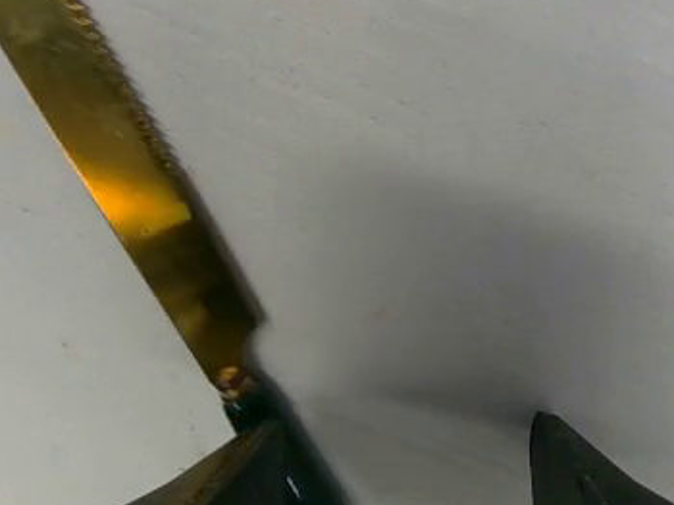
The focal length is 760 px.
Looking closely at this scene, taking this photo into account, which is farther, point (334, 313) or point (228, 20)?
point (334, 313)

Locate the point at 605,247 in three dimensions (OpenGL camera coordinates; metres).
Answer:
(0.044, 0.001, -0.121)

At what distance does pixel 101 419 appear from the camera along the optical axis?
179 mm

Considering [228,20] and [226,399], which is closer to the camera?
[228,20]

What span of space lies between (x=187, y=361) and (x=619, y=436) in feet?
0.29

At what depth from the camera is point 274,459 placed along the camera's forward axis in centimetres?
13.7

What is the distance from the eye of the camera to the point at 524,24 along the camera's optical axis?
0.356 feet

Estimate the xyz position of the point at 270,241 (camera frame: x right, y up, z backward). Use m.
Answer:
(-0.012, 0.002, -0.140)

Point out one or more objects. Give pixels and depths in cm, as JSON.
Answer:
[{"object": "knife", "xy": [124, 155], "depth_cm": 14.0}]

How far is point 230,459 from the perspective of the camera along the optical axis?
4.67 inches

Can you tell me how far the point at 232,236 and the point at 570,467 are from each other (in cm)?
7.2

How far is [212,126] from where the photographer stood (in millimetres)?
132

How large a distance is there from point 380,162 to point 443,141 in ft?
0.04

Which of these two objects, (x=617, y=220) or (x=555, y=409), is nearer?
(x=617, y=220)

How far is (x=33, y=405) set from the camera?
18.3cm

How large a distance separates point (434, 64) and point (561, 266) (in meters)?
0.04

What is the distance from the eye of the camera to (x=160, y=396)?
0.17 m

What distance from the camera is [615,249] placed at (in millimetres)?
121
